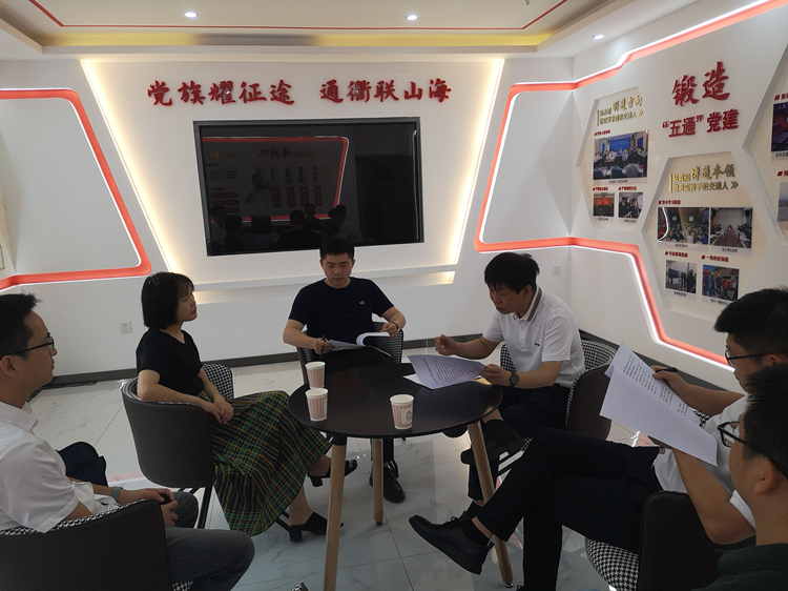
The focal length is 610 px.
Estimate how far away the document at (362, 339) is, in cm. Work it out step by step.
Edge pixels: (333, 346), (389, 334)
True size: about 27.6 cm
Size in the image = sqrt((389 - 333)^2 + (346 - 334)^2) = 57 px
Distance = focal length * true size / size in the image = 610 * 27.6 / 57 = 295.4 cm
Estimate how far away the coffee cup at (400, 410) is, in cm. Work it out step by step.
Edge pixels: (401, 394), (401, 429)
True size: about 11.5 cm
Size in the image = 429 - 394 = 35 px
Distance = focal length * true size / size in the image = 610 * 11.5 / 35 = 200.4 cm
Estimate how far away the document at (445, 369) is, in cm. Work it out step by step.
Edge pixels: (409, 358), (484, 366)
True size: about 30.2 cm
Size in the image = sqrt((484 - 409)^2 + (366 - 358)^2) = 75 px
Distance = focal length * true size / size in the image = 610 * 30.2 / 75 = 245.6 cm
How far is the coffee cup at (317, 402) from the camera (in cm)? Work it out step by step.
Edge pixels: (316, 388), (316, 421)
True size: about 11.4 cm
Size in the image = 421 - 388 = 33 px
Distance = focal length * true size / size in the image = 610 * 11.4 / 33 = 210.7 cm
